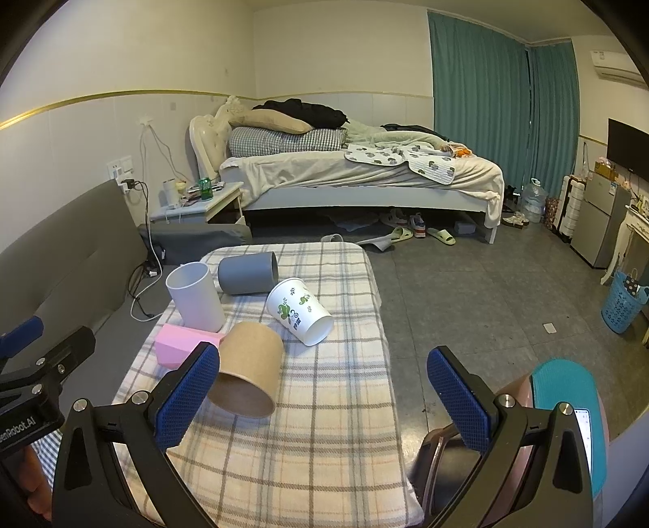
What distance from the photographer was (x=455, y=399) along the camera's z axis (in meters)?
0.077

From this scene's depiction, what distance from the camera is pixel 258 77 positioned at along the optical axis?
2.214m

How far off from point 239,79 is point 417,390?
285.2cm

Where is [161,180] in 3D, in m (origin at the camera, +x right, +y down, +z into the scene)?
(-0.929, -0.521, 1.137)

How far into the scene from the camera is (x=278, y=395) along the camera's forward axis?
0.901 feet

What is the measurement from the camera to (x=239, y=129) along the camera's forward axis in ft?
5.255

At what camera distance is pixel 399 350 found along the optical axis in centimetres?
92.0

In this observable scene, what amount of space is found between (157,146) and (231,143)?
2.005ft

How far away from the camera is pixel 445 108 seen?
2.281 metres

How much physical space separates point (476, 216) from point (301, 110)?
156.7 cm

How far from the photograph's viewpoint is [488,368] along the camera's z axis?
0.778m

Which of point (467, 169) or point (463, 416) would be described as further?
point (467, 169)

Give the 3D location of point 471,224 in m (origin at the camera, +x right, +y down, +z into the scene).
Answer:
(1.147, -0.372, 1.694)

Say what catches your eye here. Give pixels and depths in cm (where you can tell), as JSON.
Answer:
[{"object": "printed cup", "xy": [300, 310], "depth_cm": 32.2}, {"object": "pink stool", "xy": [565, 380]}, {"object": "brown cup", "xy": [247, 370], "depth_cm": 22.0}, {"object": "blue basket", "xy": [620, 303]}]

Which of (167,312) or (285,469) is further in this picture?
(167,312)

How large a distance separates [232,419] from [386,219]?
1777 millimetres

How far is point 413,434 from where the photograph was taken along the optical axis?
2.060 ft

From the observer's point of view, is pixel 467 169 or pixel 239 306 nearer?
pixel 239 306
